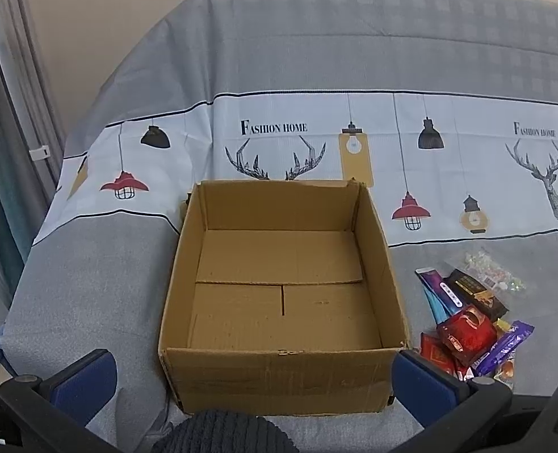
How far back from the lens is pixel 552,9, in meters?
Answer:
0.79 meters.
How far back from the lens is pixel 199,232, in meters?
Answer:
0.68 meters.
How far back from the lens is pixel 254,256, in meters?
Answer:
0.70 meters.
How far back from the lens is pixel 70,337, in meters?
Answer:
0.42 meters.
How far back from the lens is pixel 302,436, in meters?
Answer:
0.49 meters.
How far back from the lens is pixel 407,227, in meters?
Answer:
0.78 meters.
